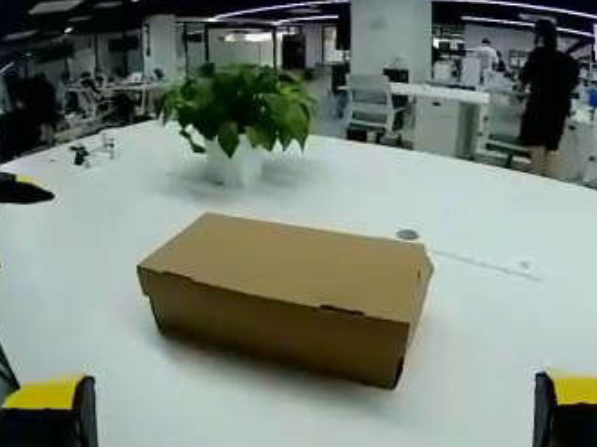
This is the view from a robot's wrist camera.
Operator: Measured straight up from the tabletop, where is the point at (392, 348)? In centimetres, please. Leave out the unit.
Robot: 5.8
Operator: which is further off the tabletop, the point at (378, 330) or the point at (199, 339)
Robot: point at (378, 330)
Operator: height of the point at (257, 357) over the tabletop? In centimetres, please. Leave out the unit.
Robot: 0.0
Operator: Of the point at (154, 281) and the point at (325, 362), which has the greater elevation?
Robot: point at (154, 281)
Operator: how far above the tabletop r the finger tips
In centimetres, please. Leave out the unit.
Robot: 19.9
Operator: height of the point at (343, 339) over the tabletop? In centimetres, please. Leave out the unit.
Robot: 5.7
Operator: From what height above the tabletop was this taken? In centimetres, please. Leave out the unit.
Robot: 30.2
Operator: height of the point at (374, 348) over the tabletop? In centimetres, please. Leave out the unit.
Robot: 5.3
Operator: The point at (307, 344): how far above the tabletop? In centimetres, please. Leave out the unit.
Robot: 4.0
